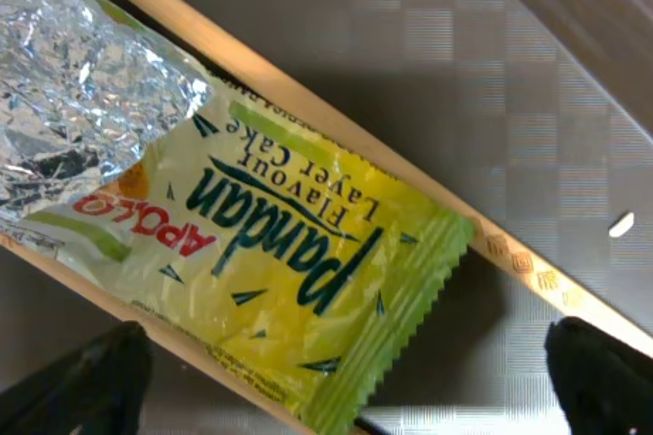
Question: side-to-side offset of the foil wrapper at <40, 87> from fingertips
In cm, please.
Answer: Left by 6 cm

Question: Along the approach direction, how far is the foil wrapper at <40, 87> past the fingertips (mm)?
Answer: 23 mm

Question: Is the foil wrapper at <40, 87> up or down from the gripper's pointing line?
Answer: Up

